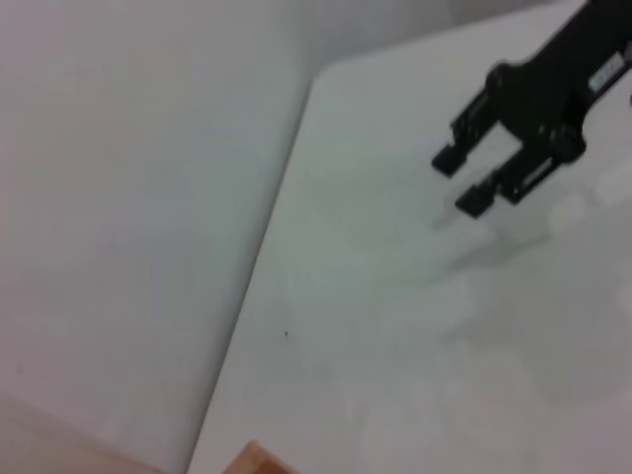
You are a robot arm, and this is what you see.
- distance camera the point at 587,397
A) 576 mm
B) 371 mm
- B) 371 mm
- Estimate the camera's range to the point at 107,243.
A) 450 mm
B) 652 mm
- A) 450 mm
- Is it the point at 456,326 or the point at 425,211 that's farther from the camera?
A) the point at 456,326
B) the point at 425,211
- B) the point at 425,211
- How far away from the viewer does the point at 137,215 sit?
A) 476 mm
B) 815 mm
C) 1393 mm
- A) 476 mm
- Find the depth of the point at 417,147.
A) 564 mm
B) 328 mm
- A) 564 mm
- Where along the depth axis is the point at 190,294, counting from the camera?
A) 514 mm
B) 754 mm
- A) 514 mm
- How long would a straight line from the point at 587,397 to the point at 456,326 be?
A) 353 mm
B) 230 mm
C) 150 mm
D) 98 mm
- D) 98 mm
